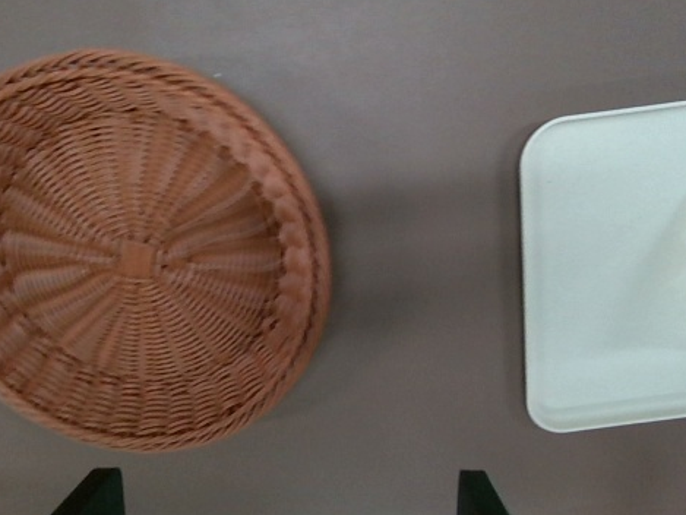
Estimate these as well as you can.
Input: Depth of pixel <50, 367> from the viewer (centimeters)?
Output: Its depth is about 44.7 centimeters.
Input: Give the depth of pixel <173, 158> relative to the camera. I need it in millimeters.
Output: 416 millimeters, roughly.
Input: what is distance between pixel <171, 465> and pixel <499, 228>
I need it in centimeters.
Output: approx 35.4 centimeters
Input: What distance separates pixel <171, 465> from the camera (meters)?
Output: The depth is 0.501 meters.
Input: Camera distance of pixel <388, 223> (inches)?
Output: I'd estimate 17.6 inches.
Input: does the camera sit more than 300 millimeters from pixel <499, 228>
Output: yes
